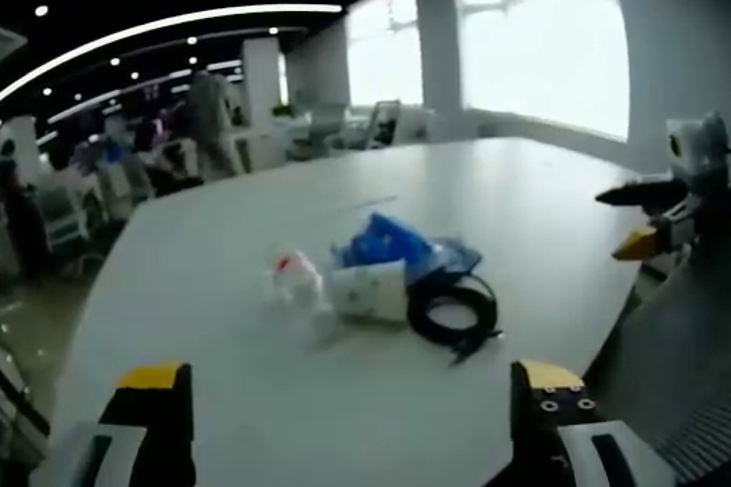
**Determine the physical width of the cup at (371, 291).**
roughly 8.5 centimetres

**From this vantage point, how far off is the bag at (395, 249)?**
roughly 41.0 centimetres

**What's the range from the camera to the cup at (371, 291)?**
roughly 31.6 centimetres

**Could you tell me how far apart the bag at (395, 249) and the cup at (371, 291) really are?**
roughly 11.1 centimetres

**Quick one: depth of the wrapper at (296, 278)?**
roughly 34.7 centimetres

